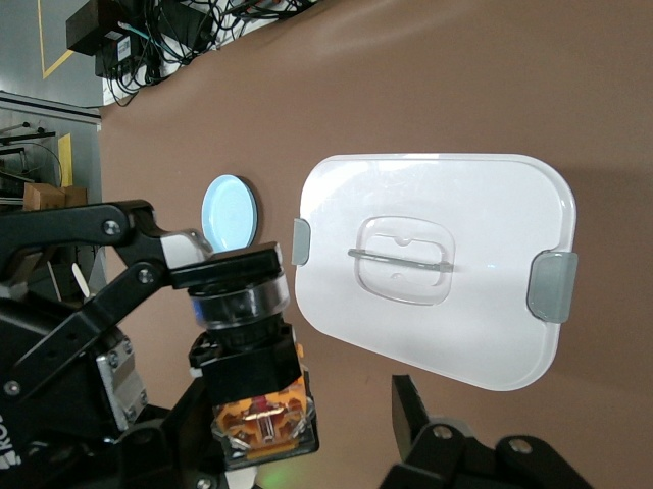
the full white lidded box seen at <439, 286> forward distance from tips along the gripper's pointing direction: 262 mm
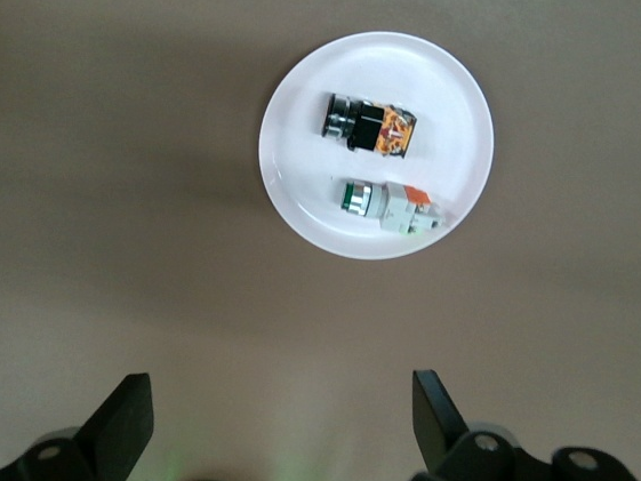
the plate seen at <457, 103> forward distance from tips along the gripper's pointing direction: 191 mm
